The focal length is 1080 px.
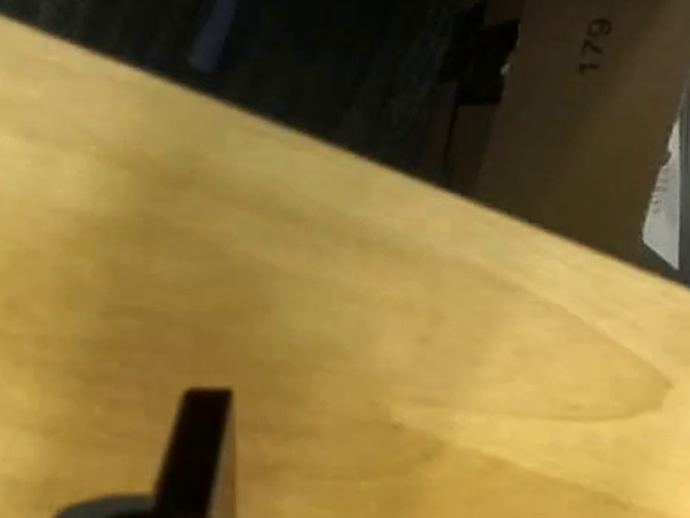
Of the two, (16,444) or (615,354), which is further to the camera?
(615,354)

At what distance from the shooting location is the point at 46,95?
0.991 feet

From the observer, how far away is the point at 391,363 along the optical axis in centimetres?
32.9

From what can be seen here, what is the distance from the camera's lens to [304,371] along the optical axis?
12.77 inches

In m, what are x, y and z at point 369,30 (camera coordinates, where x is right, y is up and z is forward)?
(0.025, 0.237, 1.154)

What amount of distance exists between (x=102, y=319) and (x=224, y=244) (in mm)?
41

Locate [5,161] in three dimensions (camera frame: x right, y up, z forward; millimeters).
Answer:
(-94, 27, 302)

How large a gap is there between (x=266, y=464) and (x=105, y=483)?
4.8cm

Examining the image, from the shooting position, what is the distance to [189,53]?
1127 mm

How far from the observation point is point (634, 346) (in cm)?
34.2

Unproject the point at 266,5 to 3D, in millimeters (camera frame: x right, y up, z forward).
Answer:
(-81, 258, 1135)

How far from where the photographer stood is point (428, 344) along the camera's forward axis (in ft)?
1.084

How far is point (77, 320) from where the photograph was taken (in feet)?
1.014

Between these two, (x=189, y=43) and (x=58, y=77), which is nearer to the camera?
(x=58, y=77)

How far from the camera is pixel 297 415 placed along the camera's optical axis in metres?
0.326

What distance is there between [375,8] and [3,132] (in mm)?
889

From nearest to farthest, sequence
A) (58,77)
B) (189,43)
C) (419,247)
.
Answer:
(58,77) < (419,247) < (189,43)

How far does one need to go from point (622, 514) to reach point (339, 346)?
0.364 ft

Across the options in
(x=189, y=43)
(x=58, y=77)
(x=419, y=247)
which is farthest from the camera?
(x=189, y=43)

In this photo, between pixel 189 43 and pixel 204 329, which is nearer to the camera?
pixel 204 329

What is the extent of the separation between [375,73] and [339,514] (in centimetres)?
87.2

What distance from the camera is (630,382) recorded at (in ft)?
1.126

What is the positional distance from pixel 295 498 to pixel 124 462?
5.4 centimetres
